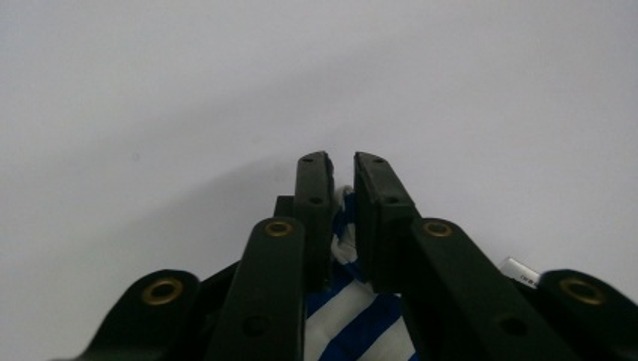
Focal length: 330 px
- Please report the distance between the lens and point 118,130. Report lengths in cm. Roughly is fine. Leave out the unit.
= 15
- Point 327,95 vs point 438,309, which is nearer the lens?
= point 438,309
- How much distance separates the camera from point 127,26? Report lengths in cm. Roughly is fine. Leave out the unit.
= 16
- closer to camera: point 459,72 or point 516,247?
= point 516,247
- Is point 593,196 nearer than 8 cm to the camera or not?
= No.
